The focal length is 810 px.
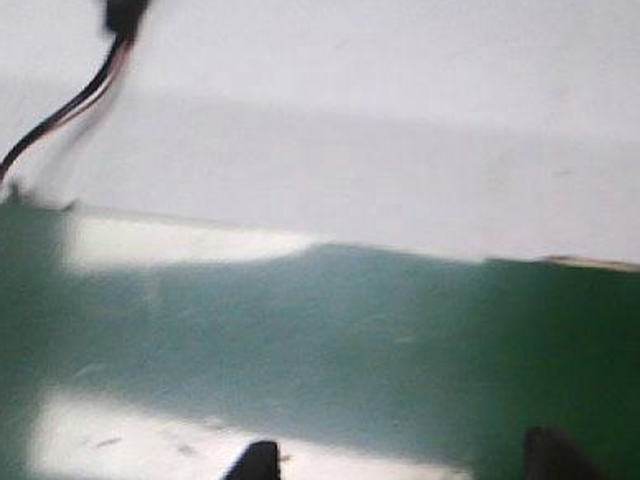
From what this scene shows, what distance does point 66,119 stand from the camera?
1.127 feet

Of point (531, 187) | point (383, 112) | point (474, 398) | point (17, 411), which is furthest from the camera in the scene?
point (383, 112)

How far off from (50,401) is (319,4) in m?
0.200

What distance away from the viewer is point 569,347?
8.86 inches

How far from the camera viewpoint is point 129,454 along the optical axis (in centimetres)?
23.8

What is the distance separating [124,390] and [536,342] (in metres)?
0.121

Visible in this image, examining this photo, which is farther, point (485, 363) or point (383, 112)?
point (383, 112)

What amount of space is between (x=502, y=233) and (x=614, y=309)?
0.090 metres

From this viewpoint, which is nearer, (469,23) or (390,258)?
(390,258)

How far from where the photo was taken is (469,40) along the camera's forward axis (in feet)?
1.110

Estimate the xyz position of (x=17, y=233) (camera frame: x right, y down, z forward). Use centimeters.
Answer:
(-9.3, -0.2, 26.2)

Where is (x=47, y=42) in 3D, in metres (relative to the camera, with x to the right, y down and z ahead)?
(-0.116, -0.085, 0.370)

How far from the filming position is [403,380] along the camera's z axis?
9.08 inches

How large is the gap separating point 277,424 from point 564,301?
9.0 cm

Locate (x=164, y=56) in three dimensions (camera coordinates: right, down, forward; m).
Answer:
(-0.065, -0.077, 0.359)

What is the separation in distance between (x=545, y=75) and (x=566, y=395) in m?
0.155

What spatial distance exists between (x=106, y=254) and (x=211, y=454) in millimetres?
69

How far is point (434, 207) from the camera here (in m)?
0.319

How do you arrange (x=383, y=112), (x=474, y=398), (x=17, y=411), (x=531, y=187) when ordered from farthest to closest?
1. (x=383, y=112)
2. (x=531, y=187)
3. (x=17, y=411)
4. (x=474, y=398)

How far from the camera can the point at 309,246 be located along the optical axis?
0.805ft

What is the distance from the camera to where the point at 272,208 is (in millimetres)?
330

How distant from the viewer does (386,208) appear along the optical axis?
32.2 cm

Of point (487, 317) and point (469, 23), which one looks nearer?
point (487, 317)
